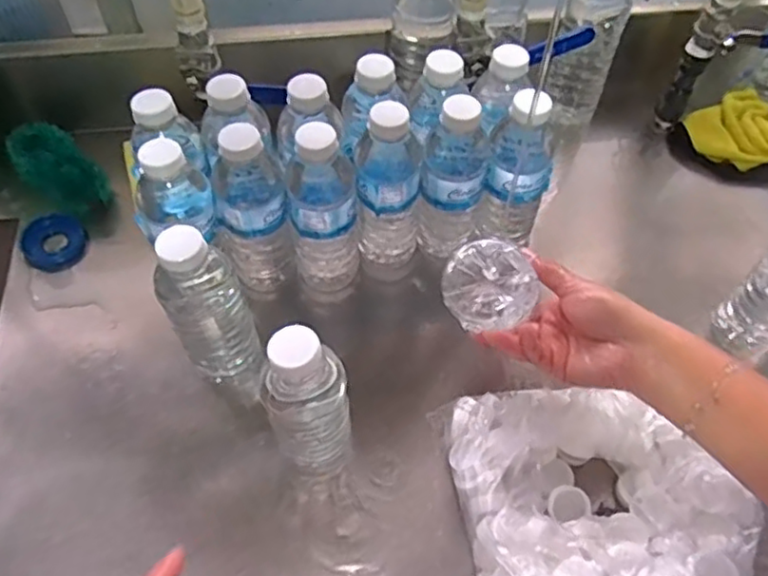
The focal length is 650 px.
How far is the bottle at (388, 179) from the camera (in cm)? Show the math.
Edges: (391, 99), (381, 280)
True size ≈ 16.0 cm
Size in pixels = √((391 - 381)² + (280 - 99)²) = 181 px
Distance from the camera = focal length · true size / size in pixels = 650 · 16.0 / 181 = 57.5 cm
